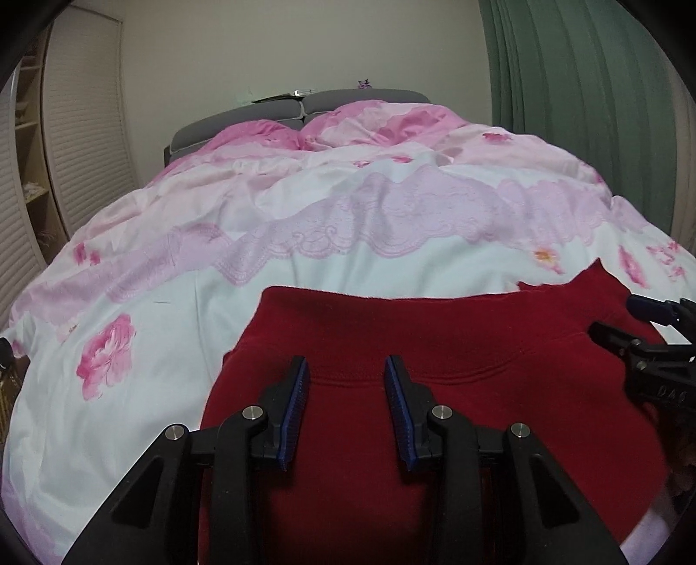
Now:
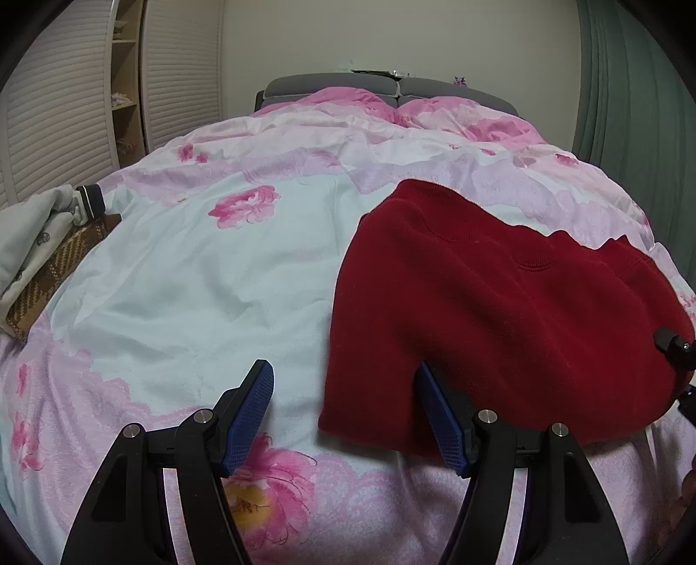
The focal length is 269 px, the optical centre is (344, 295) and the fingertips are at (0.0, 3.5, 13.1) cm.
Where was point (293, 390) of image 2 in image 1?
out of view
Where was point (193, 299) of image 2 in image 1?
[95, 489]
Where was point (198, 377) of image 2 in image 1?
out of view
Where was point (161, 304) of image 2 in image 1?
[74, 491]
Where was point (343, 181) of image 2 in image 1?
[209, 279]
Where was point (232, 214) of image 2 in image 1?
[92, 374]
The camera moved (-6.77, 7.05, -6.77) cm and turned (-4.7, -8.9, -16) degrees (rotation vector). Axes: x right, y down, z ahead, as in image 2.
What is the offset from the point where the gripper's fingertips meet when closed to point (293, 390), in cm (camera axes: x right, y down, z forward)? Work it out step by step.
Same point in image 1: out of view, so can't triangulate
Depth by eye ≈ 14.5 cm
Right of the camera ≈ -2.9 cm
Down from the camera ≈ 5.4 cm
From the fingertips = (right, down, depth) - fingertips = (-2.9, 5.4, 14.5) - (0.0, 3.5, 13.1) = (-2.9, 1.9, 1.4) cm
Between the fingers? no
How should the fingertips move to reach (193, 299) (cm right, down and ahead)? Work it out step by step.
Same point in image 1: (95, 489)
Lens distortion: too large to triangulate
Depth by eye ≈ 18.2 cm
Right of the camera ≈ -11.5 cm
Down from the camera ≈ 0.3 cm
From the fingertips = (right, down, depth) - fingertips = (-11.5, 0.3, 18.2) - (0.0, 3.5, 13.1) = (-11.5, -3.2, 5.1) cm
Between the fingers? no
